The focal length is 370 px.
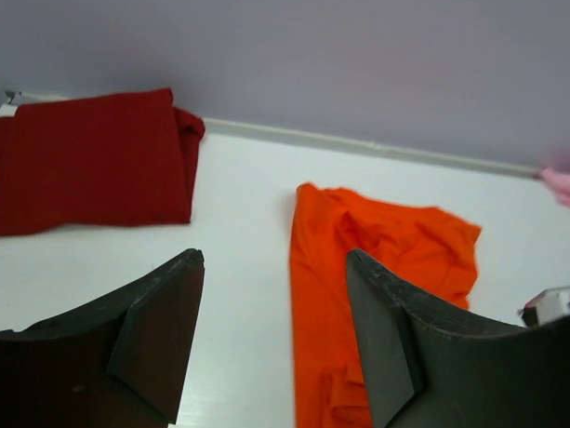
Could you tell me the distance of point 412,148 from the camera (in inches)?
25.56

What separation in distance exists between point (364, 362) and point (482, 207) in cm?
56.6

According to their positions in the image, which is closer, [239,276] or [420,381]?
[420,381]

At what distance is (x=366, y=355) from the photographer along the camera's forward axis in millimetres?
115

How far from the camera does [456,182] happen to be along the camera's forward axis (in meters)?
0.62

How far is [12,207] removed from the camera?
1.467 feet

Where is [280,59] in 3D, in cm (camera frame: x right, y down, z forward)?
(-0.7, -22.1, 52.0)

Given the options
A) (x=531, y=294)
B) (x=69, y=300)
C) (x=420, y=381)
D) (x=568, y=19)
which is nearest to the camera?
(x=420, y=381)

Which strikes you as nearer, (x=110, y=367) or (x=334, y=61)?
(x=110, y=367)

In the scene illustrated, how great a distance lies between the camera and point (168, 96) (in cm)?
53.7

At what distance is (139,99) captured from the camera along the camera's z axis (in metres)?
0.53

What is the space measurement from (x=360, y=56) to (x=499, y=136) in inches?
11.68

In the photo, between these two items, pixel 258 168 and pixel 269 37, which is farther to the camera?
pixel 258 168

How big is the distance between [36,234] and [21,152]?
117mm

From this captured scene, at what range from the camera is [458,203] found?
1.945 feet

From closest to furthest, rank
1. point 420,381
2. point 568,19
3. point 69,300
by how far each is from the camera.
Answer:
point 420,381
point 69,300
point 568,19

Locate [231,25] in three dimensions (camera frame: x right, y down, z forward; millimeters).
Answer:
(-70, -250, 482)

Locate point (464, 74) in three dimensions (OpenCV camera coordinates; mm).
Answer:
(262, -203, 524)

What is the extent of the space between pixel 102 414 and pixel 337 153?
57.2 centimetres

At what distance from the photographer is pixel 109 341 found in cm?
7.3

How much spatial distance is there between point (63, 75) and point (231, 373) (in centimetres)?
50.7

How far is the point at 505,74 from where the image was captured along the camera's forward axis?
0.52m

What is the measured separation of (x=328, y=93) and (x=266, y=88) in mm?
97
